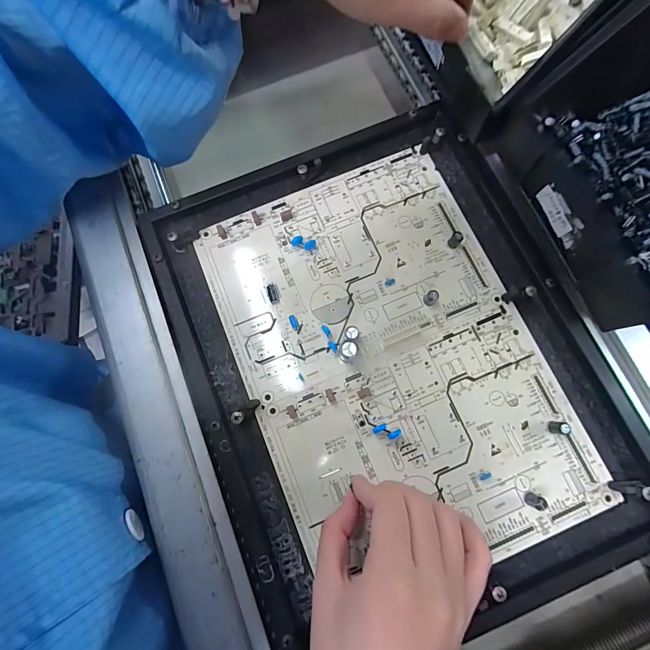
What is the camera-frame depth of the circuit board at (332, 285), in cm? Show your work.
Edges: (229, 344), (481, 248)
True size parallel to the image plane ≈ 19.8 cm
Size in pixels = √((481 − 229)² + (344 − 248)²) = 270 px
Focal length ≈ 340 px
Distance from the camera = focal length × true size / size in pixels = 340 × 19.8 / 270 = 24.9 cm
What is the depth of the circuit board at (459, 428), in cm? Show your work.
Edges: (260, 428), (584, 428)
True size parallel to the image plane ≈ 21.4 cm
Size in pixels = 584 − 260 = 324 px
Distance from the camera = focal length × true size / size in pixels = 340 × 21.4 / 324 = 22.5 cm
